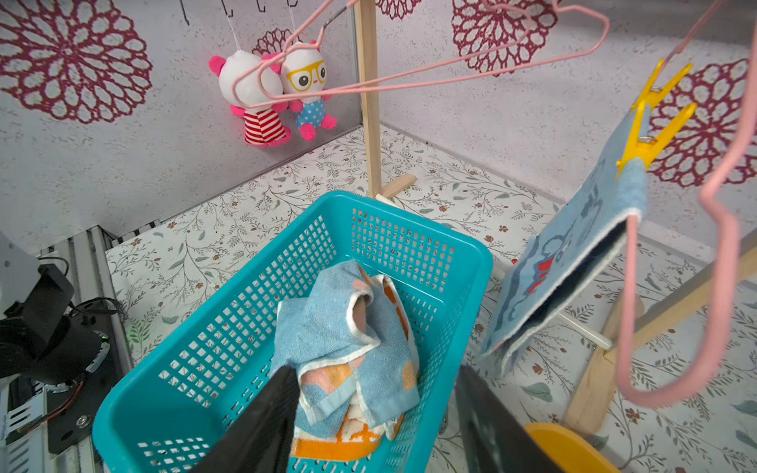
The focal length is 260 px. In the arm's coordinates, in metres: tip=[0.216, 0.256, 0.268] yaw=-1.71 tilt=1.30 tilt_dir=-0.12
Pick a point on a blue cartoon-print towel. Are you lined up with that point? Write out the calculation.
Blue cartoon-print towel: pixel (573, 254)
Spot straight below the gripper: below the picture
Gap right in the picture ~ 0.140 m
Gap up in the picture ~ 0.095 m
Picture right, in the arm's axes = (cos(yaw), sin(yaw)) = (cos(-1.71), sin(-1.71)) = (-0.139, -0.990)
Picture up, in the arm's axes = (-sin(yaw), cos(yaw)) = (0.990, -0.139)
Move = gap right * picture right + gap up * picture up = 0.140 * (-0.139, -0.990) + 0.095 * (0.990, -0.139) = (0.075, -0.152) m
Goal = tip + move = (0.216, 0.256) + (0.075, -0.152) = (0.291, 0.104) m
Distance to move = sqrt(0.075**2 + (-0.152)**2) = 0.169 m
Lined up (within 0.02 m)? 0.169 >= 0.02, so no
